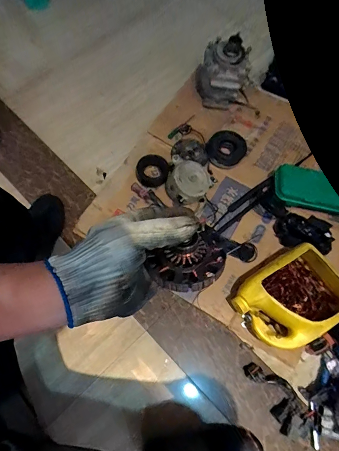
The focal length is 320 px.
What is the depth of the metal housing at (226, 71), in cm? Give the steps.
Edge pixels: (220, 37), (220, 109)
Physical span ≈ 22.1 cm
Span in the image = 109 − 37 = 72 px
Depth = focal length × physical span ÷ span in the image = 320 × 22.1 ÷ 72 = 98.2 cm
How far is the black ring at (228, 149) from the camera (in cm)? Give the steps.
Edge pixels: (205, 148), (247, 148)
Physical span ≈ 12.4 cm
Span in the image = 247 − 205 = 42 px
Depth = focal length × physical span ÷ span in the image = 320 × 12.4 ÷ 42 = 94.5 cm
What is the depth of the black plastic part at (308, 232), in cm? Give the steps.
Edge pixels: (273, 226), (334, 239)
Physical span ≈ 16.1 cm
Span in the image = √((334 − 273)² + (239 − 226)²) = 62 px
Depth = focal length × physical span ÷ span in the image = 320 × 16.1 ÷ 62 = 83.1 cm
